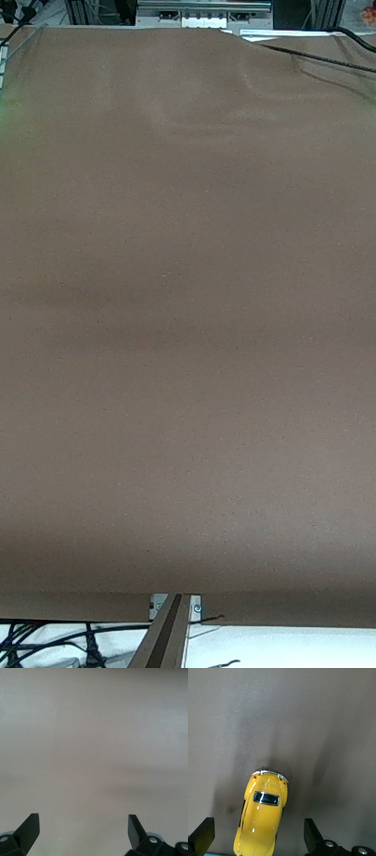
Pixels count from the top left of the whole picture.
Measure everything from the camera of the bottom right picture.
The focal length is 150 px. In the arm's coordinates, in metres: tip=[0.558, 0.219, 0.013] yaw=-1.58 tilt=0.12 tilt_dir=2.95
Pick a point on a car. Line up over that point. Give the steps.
Car: pixel (262, 815)
Going straight down, the gripper lands at: (260, 821)
Gap right in the image ≈ 0.005 m
Gap up in the image ≈ 0.019 m
Image right, in the arm's axes = (cos(yaw), sin(yaw)) = (cos(-1.58), sin(-1.58)) = (-0.009, -1.000)
Image up, in the arm's axes = (-sin(yaw), cos(yaw)) = (1.000, -0.009)
Move = gap right * image right + gap up * image up = 0.005 * (-0.009, -1.000) + 0.019 * (1.000, -0.009) = (0.019, -0.005) m
Target = tip + move = (0.558, 0.219) + (0.019, -0.005) = (0.577, 0.214) m
Distance to move = sqrt(0.019^2 + (-0.005)^2) = 0.01965 m
Lined up before the move (within 0.02 m)? 0.01965 < 0.02, so yes
